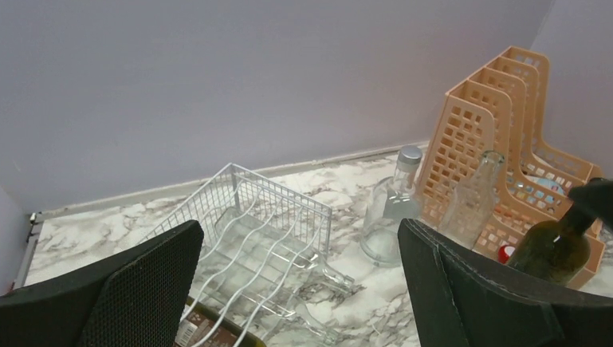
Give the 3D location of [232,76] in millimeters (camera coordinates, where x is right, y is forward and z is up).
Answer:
(-141, 666, 183)

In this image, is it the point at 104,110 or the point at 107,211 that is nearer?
the point at 104,110

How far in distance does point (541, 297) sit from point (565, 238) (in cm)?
44.6

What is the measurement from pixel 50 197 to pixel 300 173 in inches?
20.41

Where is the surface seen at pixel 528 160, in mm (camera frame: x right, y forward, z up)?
(495, 750, 29)

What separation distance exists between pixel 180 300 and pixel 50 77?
615 mm

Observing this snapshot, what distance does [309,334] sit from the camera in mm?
528

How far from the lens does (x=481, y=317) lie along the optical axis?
7.7cm

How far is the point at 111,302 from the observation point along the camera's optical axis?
0.271ft

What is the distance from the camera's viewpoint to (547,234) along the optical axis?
0.427 metres

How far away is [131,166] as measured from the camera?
0.719 m

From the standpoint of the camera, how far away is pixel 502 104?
1.910ft

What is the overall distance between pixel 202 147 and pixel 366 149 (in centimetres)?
40.7

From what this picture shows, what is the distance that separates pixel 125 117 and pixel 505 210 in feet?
2.480

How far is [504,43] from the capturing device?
0.815 metres

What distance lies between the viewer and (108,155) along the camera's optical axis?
68.8 centimetres

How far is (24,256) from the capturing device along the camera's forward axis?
653mm

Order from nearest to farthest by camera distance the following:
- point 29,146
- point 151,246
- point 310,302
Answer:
point 151,246
point 310,302
point 29,146

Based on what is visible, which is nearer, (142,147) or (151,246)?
(151,246)

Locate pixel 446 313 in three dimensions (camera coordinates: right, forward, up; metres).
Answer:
(0.041, 0.097, -0.041)

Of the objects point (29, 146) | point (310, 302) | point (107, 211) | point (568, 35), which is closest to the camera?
point (310, 302)

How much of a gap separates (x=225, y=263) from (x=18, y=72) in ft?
1.474

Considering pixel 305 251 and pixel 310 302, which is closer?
pixel 310 302
